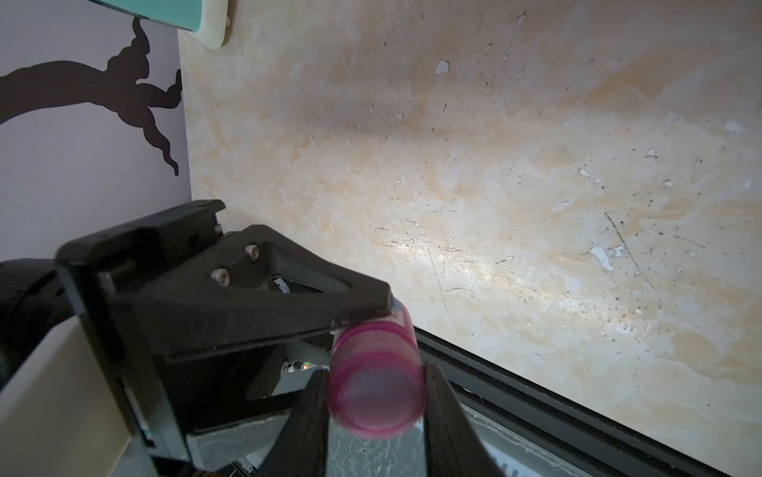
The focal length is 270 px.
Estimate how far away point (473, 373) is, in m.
0.30
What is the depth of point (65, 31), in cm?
37.7
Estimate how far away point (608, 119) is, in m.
0.20
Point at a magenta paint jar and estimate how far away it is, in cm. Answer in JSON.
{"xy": [377, 384], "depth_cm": 8.7}
